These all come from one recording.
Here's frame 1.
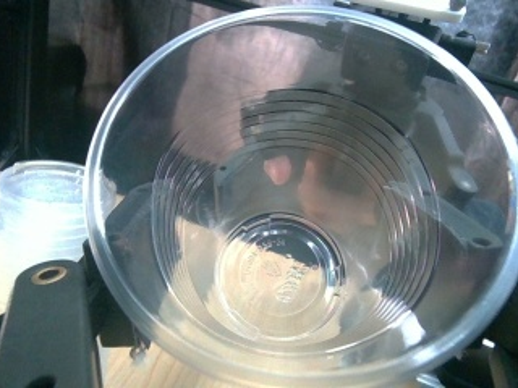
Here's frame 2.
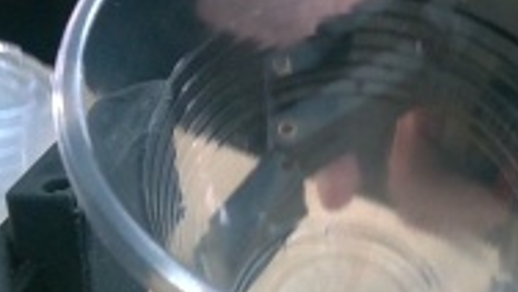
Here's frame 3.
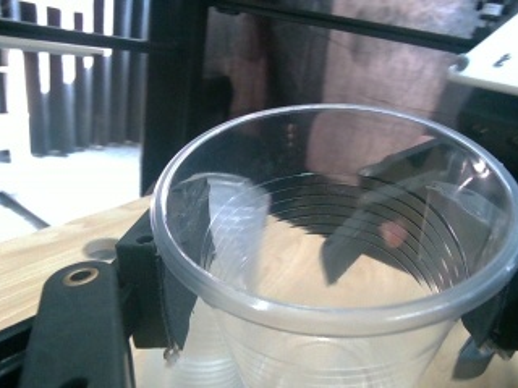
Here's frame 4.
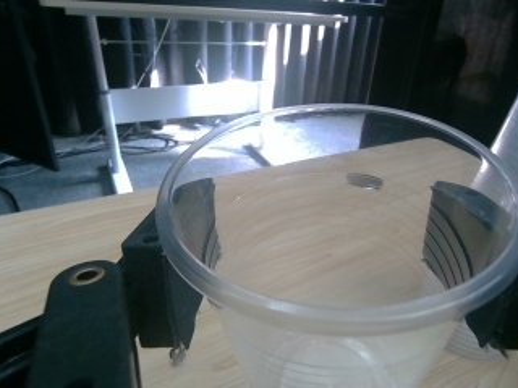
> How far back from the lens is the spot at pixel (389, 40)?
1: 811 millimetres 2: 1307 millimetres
2
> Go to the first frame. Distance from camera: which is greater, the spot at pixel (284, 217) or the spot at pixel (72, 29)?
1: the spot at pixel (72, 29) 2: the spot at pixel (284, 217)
1
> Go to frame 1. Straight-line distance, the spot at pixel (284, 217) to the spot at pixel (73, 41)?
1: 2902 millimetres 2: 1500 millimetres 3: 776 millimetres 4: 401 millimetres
2
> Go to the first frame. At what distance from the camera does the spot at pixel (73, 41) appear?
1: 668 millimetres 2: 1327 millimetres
2
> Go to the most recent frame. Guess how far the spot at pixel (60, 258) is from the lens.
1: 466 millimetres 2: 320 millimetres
2
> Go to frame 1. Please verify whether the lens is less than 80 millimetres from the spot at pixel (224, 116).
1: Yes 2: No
2
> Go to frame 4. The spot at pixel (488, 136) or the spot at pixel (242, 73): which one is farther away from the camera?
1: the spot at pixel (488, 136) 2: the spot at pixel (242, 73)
2
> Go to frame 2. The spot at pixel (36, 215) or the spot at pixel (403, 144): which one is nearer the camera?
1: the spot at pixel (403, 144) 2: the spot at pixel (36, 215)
2
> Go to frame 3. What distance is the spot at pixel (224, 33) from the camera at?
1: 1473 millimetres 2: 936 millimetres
1
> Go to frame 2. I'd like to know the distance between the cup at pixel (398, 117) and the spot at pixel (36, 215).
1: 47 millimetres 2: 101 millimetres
2
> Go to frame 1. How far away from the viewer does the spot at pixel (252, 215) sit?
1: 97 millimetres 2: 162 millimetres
2
